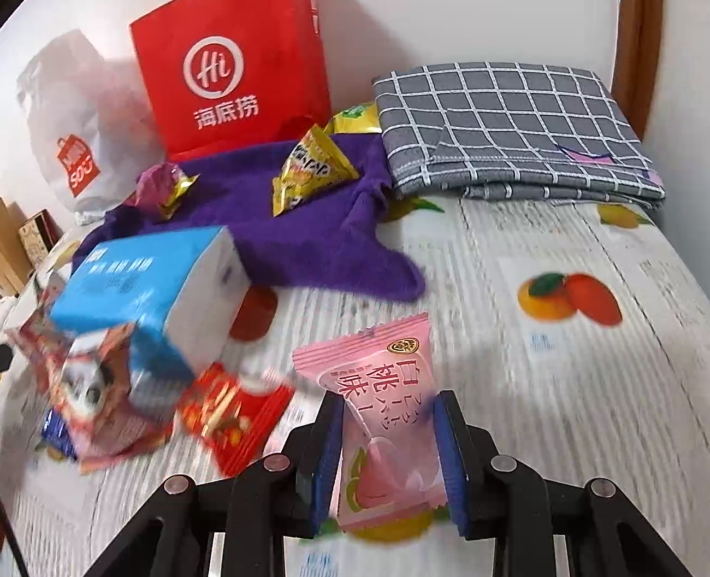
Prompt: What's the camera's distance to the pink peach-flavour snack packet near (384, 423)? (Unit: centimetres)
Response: The depth is 10.9 cm.

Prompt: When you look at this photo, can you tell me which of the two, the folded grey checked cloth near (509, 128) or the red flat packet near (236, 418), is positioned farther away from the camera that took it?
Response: the folded grey checked cloth

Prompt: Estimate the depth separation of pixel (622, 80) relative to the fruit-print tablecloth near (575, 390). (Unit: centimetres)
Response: Close to 17.2 cm.

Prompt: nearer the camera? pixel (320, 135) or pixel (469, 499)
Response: Pixel (469, 499).

